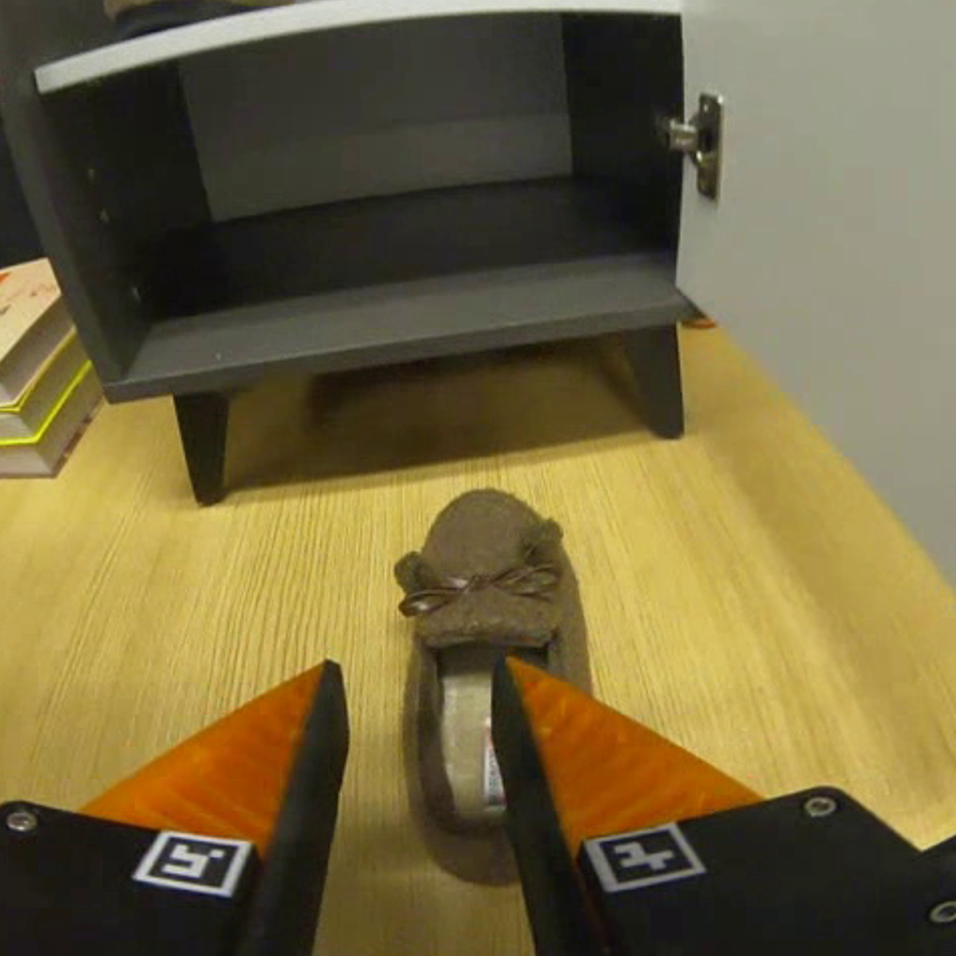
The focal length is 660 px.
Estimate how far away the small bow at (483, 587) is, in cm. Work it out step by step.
Physical size ≈ 6.7 cm
Edge pixels: (404, 600), (559, 576)
Size in the image = √((559 − 404)² + (600 − 576)²) = 157 px
Distance = focal length × physical size / size in the image = 660 × 6.7 / 157 = 28.2 cm
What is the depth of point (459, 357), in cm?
53.1
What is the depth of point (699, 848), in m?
0.060
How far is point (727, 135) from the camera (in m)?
0.263
